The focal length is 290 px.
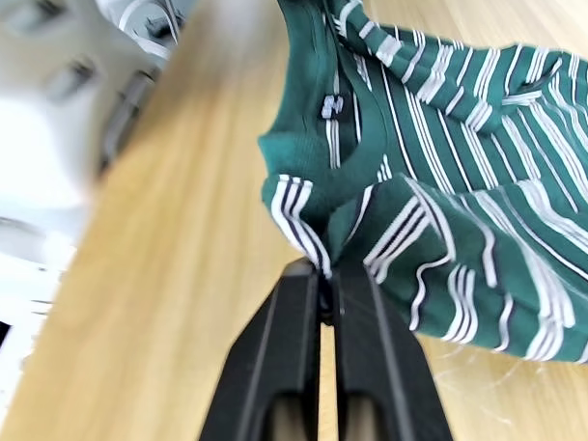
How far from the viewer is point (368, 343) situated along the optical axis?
0.192 feet

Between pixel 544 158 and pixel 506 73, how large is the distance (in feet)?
0.295

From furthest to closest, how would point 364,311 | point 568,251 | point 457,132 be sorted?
point 457,132 → point 568,251 → point 364,311

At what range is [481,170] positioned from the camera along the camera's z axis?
0.191 m

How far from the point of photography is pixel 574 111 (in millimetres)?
233

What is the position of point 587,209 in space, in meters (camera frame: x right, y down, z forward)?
(0.180, -0.007, 0.175)

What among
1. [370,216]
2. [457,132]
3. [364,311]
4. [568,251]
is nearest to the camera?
[364,311]

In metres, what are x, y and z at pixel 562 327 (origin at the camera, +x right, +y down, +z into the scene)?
(0.110, 0.044, 0.115)

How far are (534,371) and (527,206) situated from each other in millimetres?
95

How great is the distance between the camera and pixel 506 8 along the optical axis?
36.2 centimetres

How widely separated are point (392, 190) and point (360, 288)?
51 mm

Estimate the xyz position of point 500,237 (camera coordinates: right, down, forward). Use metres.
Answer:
(0.087, 0.007, 0.122)

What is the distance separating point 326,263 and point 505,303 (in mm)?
80

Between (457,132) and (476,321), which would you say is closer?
(476,321)

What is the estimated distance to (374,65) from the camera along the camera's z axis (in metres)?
0.241

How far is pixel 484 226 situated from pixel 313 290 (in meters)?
0.090

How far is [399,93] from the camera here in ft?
0.747

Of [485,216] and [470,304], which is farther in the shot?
[485,216]

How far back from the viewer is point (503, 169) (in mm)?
192

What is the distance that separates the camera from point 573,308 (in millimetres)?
118

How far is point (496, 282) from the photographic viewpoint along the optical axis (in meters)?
0.115

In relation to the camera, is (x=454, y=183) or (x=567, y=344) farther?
(x=454, y=183)

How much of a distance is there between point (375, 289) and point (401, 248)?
43 mm
